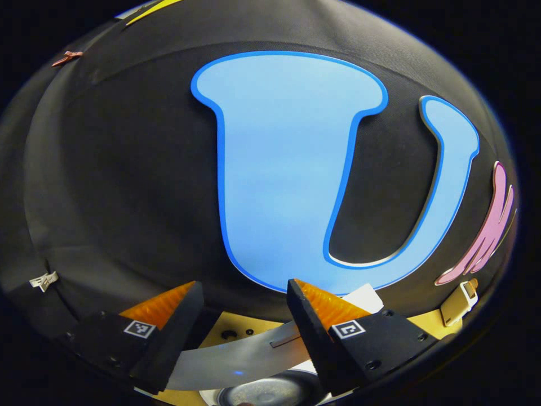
Of pixel [155, 122] and pixel [107, 185], the camera is farther from pixel [107, 185].
Straight-line distance, pixel [185, 273] to pixel [355, 124]: 31.7 cm.
Between pixel [355, 124] and pixel [101, 147], the one more in the foreground is pixel [355, 124].
The range from the camera to pixel [275, 123] is 13.8 cm.
